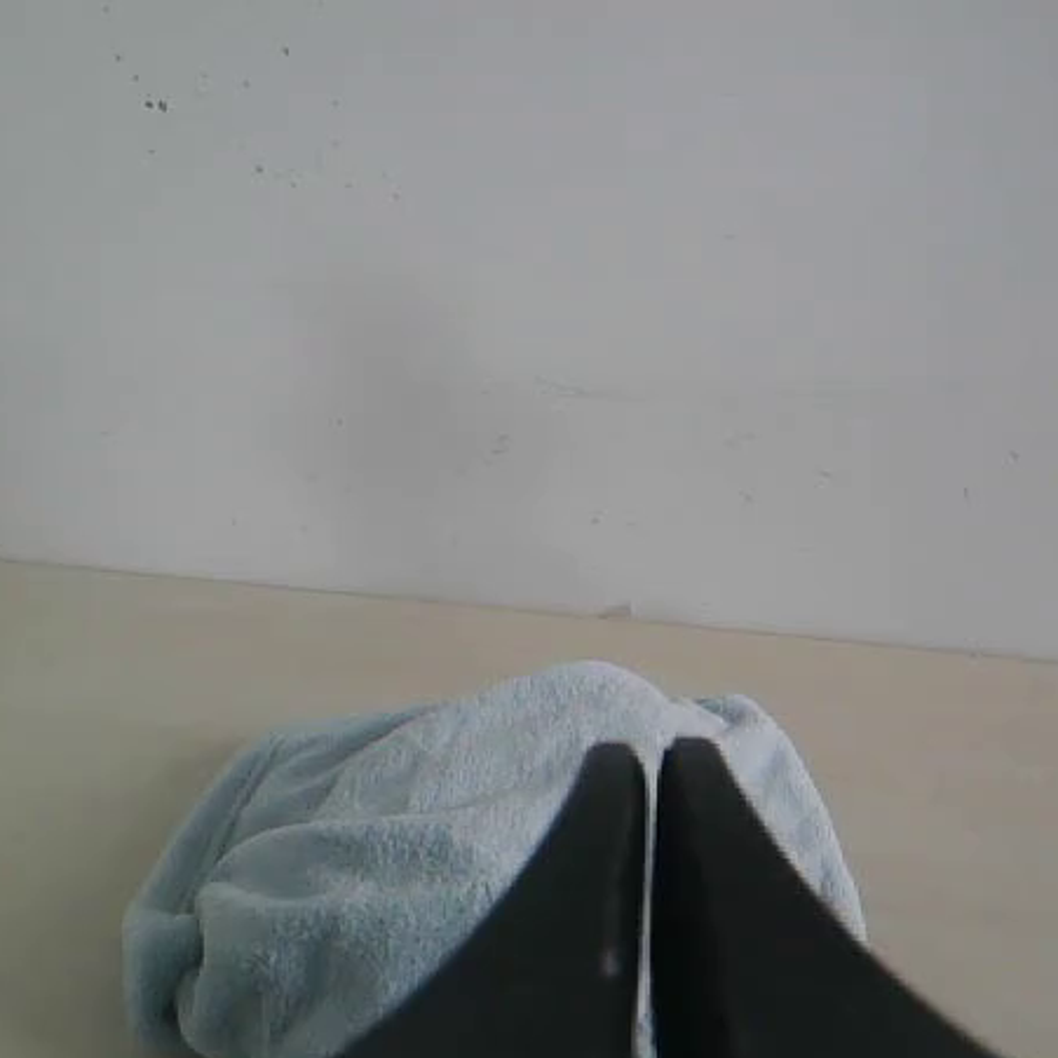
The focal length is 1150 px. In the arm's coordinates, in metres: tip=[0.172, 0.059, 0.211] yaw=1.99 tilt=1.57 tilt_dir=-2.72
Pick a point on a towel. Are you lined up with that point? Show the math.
Towel: pixel (385, 880)
Where the gripper would land if lowered vertically: below the picture
Gap right in the picture ≈ -0.081 m
Gap up in the picture ≈ 0.173 m
Picture right, in the arm's axes = (cos(yaw), sin(yaw)) = (cos(1.99), sin(1.99)) = (-0.407, 0.913)
Picture up, in the arm's axes = (-sin(yaw), cos(yaw)) = (-0.913, -0.407)
Move = gap right × picture right + gap up × picture up = -0.081 × (-0.407, 0.913) + 0.173 × (-0.913, -0.407) = (-0.125, -0.144) m
New position = tip + move = (0.172, 0.059) + (-0.125, -0.144) = (0.047, -0.085) m
Distance to move = √((-0.125)² + (-0.144)²) = 0.191 m
Lined up (within 0.02 m)? 0.191 ≥ 0.02, so no
